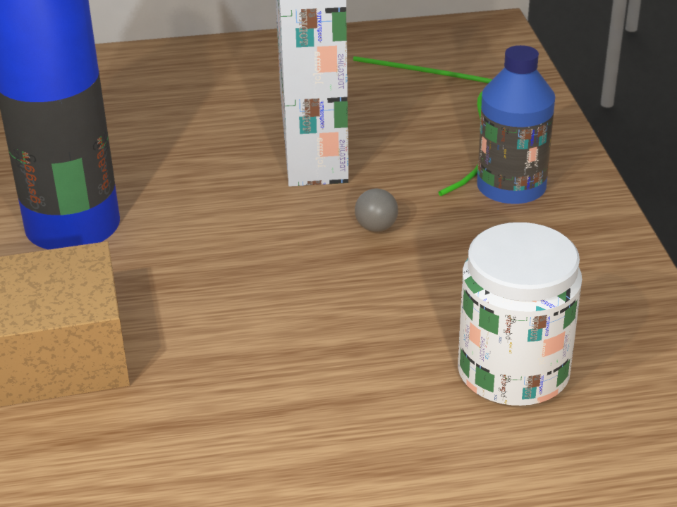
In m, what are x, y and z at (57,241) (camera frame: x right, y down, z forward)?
(-0.253, -0.010, 1.156)

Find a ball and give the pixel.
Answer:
(376,210)

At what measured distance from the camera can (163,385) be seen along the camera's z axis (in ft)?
3.335

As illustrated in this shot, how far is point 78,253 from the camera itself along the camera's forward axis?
1.041m

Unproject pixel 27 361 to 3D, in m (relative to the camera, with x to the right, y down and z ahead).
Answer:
(-0.237, 0.083, 0.979)

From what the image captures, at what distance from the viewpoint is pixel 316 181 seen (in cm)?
123.8

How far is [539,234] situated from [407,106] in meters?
0.422

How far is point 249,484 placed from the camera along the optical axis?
93.0 centimetres

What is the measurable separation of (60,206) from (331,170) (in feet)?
0.857

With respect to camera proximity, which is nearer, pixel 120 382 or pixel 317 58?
pixel 120 382

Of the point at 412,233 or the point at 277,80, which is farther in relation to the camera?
the point at 277,80

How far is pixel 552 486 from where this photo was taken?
0.924 meters

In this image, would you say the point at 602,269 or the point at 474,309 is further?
the point at 602,269

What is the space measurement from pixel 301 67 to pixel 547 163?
249 millimetres

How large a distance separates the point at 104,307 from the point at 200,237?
0.674 ft

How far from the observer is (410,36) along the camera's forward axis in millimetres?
1485

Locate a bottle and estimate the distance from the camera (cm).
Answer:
(515, 130), 116.3 cm

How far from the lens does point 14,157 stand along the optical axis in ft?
3.672

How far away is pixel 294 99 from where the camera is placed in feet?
3.880
